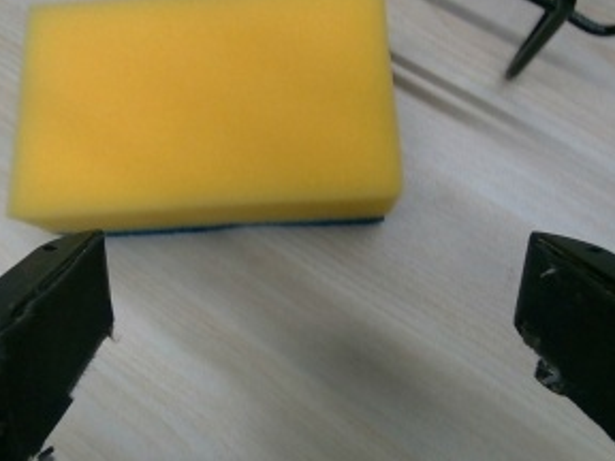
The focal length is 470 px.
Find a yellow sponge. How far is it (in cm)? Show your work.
Position in the image: (208, 112)
Endpoints: (19, 115), (390, 97)
Size in the image = sqrt((390 - 19)^2 + (115 - 97)^2) = 371 px
Actual size: about 10.7 cm
Distance = focal length * actual size / size in the image = 470 * 10.7 / 371 = 13.6 cm
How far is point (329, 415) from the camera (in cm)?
14.3
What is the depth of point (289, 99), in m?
0.131
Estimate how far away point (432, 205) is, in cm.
15.5
